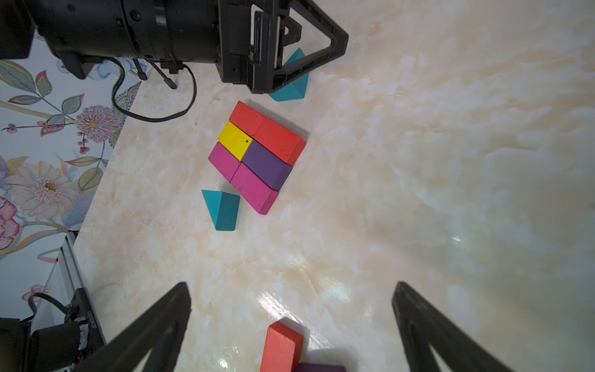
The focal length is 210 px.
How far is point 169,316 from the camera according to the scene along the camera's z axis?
79 millimetres

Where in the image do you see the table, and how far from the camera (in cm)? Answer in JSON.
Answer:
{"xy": [418, 161], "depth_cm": 17.0}

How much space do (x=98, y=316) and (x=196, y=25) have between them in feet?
1.61

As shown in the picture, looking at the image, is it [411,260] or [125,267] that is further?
[125,267]

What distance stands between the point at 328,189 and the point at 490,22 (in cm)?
18.1

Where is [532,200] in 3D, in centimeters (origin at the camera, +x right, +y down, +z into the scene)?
(15.5, 1.3, 13.3)

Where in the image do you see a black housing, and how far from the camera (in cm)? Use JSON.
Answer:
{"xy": [85, 316], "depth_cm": 37.9}

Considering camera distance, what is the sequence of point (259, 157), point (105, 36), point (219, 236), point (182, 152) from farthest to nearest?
point (182, 152) > point (219, 236) > point (259, 157) > point (105, 36)

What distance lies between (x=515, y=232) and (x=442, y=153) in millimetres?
64

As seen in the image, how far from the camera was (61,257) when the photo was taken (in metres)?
0.53

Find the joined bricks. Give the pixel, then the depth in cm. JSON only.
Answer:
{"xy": [257, 154], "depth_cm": 24.3}

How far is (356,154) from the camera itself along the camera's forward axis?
0.20 meters

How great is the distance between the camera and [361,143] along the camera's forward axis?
19.8cm

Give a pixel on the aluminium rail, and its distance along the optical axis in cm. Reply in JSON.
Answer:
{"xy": [74, 260], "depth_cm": 48.5}

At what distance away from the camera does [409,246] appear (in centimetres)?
16.0

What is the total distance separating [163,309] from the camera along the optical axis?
0.07 m

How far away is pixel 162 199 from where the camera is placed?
35.0 cm

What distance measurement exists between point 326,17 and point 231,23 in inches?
2.65

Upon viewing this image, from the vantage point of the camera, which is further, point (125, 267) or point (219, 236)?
point (125, 267)

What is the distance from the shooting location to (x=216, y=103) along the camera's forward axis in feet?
1.10

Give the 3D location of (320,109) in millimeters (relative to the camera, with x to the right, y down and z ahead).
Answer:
(33, -71, 230)
